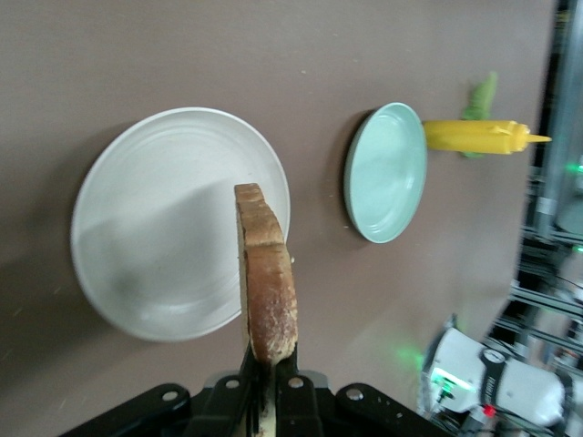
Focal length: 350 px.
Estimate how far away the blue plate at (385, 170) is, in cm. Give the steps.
Actual size ~ 19.4 cm
Edge pixels: (385, 106), (385, 241)
Size in the image = 241 - 106 = 135 px
Depth = focal length * actual size / size in the image = 350 * 19.4 / 135 = 50.3 cm
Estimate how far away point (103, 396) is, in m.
0.292
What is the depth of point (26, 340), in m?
0.246
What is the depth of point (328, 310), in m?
0.503
